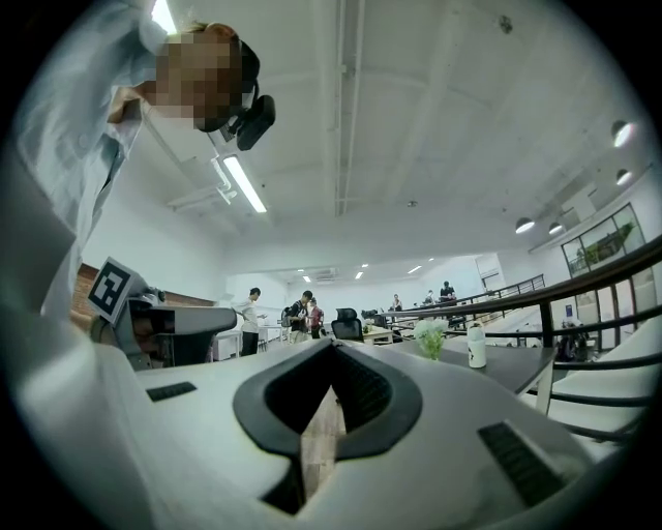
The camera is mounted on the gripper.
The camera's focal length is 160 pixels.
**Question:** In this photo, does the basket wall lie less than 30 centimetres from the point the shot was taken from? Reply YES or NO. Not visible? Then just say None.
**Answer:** None

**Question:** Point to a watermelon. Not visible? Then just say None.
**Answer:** None

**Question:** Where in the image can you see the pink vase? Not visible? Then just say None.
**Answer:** None

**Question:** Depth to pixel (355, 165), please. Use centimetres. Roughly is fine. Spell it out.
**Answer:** two hundred sixty-two centimetres

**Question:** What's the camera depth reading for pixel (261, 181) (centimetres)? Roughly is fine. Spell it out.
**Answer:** two hundred fifty-eight centimetres

